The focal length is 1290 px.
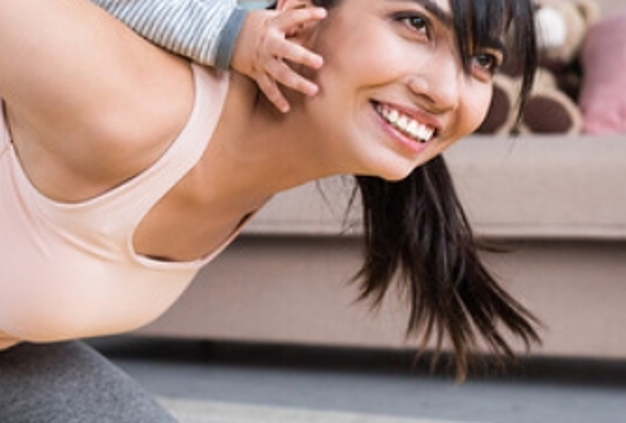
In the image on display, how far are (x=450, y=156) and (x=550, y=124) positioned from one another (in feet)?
1.11

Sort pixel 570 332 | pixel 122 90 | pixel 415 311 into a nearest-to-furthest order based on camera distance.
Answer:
pixel 122 90, pixel 415 311, pixel 570 332

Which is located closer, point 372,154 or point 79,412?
point 372,154

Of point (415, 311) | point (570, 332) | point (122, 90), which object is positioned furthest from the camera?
point (570, 332)

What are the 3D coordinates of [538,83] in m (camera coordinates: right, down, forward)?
(0.50, -0.29, 2.94)

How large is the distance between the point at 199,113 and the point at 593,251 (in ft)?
5.32

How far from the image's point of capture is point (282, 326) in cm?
287

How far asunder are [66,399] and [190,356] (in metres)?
1.89

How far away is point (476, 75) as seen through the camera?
1180mm

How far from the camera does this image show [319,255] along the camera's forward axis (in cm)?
281

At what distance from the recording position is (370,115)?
1125 millimetres

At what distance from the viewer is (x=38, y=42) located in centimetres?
104

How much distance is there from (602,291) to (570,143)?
30 centimetres

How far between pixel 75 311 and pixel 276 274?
1.64 m

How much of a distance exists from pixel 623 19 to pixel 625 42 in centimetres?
10

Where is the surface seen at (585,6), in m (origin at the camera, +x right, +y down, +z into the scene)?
(0.65, -0.49, 3.14)

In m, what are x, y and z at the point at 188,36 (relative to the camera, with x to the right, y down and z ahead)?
(-0.11, -0.15, 1.11)

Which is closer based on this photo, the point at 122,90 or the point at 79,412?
the point at 122,90

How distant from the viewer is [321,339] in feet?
9.29

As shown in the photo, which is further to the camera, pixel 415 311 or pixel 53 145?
pixel 415 311

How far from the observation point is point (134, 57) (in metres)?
1.09

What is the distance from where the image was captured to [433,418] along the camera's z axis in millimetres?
2468

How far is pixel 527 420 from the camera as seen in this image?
2.47m
